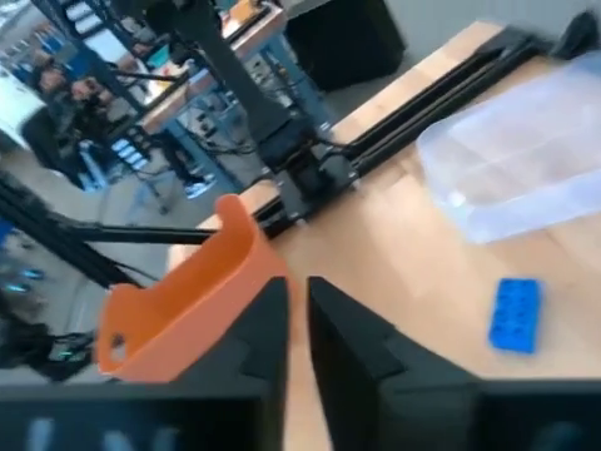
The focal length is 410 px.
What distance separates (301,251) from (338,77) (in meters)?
2.21

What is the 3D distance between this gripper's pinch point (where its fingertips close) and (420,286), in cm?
37.6

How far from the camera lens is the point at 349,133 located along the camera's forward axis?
2.406 ft

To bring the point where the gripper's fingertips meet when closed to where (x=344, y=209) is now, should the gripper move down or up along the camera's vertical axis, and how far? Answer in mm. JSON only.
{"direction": "up", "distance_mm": 41}

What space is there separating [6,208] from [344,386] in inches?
24.27

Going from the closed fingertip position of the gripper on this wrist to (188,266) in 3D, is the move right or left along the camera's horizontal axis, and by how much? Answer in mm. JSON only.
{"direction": "left", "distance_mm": 173}

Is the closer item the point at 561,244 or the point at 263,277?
the point at 561,244

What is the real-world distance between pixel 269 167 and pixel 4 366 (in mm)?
584

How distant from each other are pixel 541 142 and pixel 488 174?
67 mm

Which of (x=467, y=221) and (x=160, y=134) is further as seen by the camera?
(x=160, y=134)

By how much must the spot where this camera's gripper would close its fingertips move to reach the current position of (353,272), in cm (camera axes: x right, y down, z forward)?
(6.6, 4.1, 41.4)

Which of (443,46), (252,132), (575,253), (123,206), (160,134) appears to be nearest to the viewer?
(575,253)

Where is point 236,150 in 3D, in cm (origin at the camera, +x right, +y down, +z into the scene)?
(-41.3, -47.4, 255.2)

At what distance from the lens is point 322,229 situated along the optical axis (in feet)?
2.00

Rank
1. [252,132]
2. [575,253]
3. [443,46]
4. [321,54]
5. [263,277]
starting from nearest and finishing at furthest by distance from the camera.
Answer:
[575,253], [263,277], [252,132], [443,46], [321,54]

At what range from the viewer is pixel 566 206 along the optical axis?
40.8cm

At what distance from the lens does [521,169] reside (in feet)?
1.59

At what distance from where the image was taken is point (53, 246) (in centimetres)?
57.3

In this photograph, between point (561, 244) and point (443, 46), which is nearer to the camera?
point (561, 244)

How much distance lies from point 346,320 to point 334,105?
8.647 feet

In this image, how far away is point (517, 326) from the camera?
361 millimetres

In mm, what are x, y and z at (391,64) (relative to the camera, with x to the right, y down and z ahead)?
(523, -937, 2404)

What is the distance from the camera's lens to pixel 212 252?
2.001ft

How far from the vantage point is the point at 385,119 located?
0.67 meters

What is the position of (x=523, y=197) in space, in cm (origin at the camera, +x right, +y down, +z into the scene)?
(21.1, -2.7, 40.4)

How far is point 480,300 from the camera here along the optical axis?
41.2 centimetres

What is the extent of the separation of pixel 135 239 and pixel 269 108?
0.929 feet
